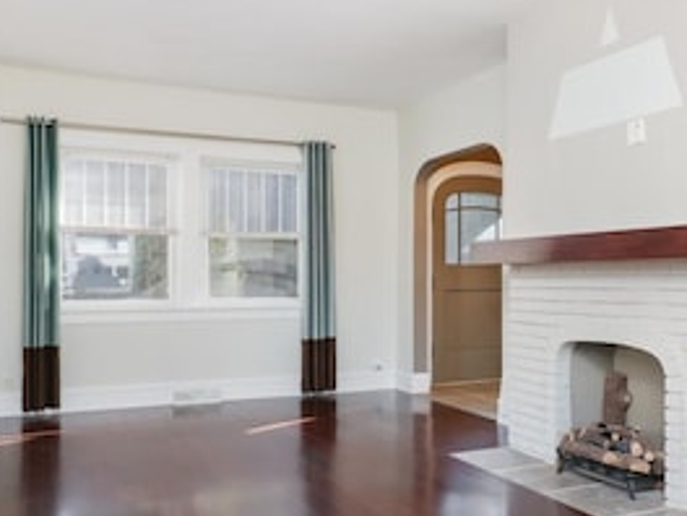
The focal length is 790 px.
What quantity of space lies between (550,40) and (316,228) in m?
3.17

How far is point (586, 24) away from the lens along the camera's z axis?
4271mm

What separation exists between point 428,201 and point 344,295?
3.92 feet

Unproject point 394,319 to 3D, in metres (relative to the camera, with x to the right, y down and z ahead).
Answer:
(0.52, 0.61, 7.68)

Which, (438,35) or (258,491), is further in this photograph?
(438,35)

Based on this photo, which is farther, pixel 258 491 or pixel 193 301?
pixel 193 301

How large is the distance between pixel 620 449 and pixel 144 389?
430 cm

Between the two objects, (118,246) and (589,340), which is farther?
(118,246)

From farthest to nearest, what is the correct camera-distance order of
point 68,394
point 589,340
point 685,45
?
point 68,394 > point 589,340 > point 685,45

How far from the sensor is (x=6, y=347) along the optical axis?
6536mm

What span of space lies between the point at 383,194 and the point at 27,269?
3134mm

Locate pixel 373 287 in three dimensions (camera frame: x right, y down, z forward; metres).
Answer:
(0.31, 0.30, 7.61)

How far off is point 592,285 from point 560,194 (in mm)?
570

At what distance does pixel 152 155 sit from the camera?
23.2 feet

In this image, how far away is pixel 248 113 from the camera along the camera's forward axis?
7.24 meters

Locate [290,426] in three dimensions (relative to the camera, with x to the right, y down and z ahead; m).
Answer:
(-0.37, 1.24, 5.84)

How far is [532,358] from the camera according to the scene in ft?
15.7

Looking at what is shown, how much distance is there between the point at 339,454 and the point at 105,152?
350 cm

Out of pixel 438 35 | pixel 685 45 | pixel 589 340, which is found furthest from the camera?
pixel 438 35

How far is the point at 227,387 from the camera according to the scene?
717 cm

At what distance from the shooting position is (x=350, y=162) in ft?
24.8

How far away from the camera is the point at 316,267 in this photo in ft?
23.6

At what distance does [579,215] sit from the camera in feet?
14.2
